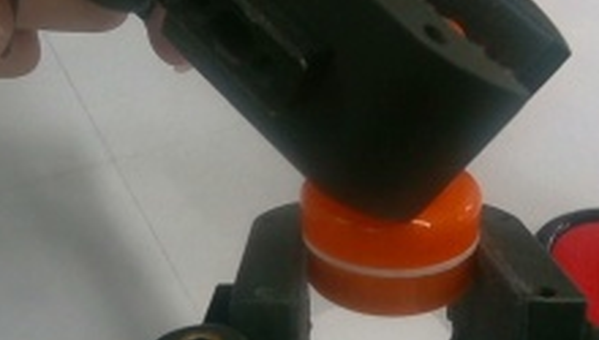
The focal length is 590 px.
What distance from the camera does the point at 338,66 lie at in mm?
88

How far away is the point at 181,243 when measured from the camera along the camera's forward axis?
0.205m

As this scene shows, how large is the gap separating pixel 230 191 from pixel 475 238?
153 mm

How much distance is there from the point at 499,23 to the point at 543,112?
183 mm

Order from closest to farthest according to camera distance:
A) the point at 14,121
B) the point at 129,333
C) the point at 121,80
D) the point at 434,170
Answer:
the point at 434,170 < the point at 129,333 < the point at 14,121 < the point at 121,80

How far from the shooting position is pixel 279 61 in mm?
89

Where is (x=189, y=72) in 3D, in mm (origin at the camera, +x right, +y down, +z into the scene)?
(-52, -46, 287)

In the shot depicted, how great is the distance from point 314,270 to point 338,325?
0.335 ft

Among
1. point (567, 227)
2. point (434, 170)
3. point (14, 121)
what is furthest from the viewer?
point (14, 121)

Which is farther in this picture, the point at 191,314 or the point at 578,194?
the point at 578,194

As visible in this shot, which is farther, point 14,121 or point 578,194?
point 14,121

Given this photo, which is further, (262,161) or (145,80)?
(145,80)

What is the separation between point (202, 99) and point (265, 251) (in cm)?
19.7

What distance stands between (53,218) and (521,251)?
0.175m

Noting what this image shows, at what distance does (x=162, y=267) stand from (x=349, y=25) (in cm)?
13.4

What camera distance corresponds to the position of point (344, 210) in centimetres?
8.1

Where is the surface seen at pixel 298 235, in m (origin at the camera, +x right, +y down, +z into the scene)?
(0.000, 0.010, 0.088)

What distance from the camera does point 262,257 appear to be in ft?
0.265

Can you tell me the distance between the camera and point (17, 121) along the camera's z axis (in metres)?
0.254

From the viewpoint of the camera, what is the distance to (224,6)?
9.1cm

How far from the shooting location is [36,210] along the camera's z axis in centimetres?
21.4

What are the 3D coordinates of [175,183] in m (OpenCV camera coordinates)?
(-0.047, 0.006, 0.229)

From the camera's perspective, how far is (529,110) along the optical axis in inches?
10.94
